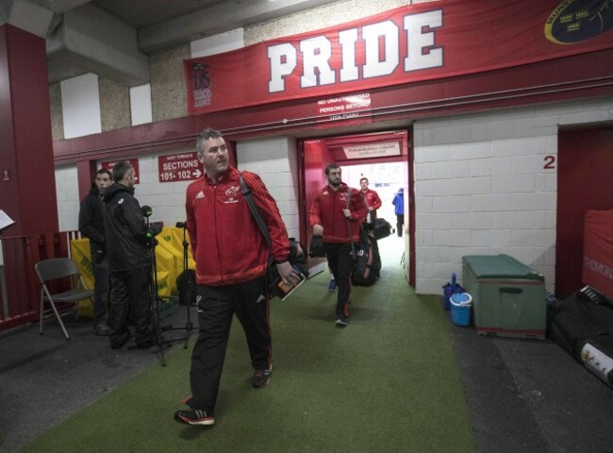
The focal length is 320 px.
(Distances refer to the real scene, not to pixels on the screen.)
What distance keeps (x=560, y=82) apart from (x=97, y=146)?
6.82 meters

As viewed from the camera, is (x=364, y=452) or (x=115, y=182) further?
(x=115, y=182)

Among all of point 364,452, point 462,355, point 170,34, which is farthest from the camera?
point 170,34

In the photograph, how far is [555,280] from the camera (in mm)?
3717

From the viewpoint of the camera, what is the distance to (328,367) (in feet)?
8.18

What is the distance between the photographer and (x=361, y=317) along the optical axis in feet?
11.5

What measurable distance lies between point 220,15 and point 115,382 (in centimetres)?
474

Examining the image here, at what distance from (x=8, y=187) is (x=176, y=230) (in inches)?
75.4

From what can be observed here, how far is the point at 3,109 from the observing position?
3734 mm

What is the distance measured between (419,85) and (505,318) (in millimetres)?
2748

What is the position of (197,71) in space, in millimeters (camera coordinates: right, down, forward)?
(-1670, -2378, 4980)

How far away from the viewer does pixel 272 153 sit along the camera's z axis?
4820mm

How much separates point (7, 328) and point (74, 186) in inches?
141

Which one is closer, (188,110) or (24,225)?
(24,225)

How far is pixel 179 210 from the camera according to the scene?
215 inches

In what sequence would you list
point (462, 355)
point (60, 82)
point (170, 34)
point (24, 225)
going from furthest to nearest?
point (60, 82) → point (170, 34) → point (24, 225) → point (462, 355)

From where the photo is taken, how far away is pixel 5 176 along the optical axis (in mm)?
3801

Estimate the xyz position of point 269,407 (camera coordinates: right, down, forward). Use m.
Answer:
(-0.23, 1.13, 2.04)

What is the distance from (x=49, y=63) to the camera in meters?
5.64

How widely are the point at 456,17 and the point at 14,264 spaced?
5.75m

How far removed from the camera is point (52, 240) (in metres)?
3.88

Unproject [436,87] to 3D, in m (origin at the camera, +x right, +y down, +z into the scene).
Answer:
(1.54, -1.65, 3.85)

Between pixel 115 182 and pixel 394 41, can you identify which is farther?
pixel 394 41
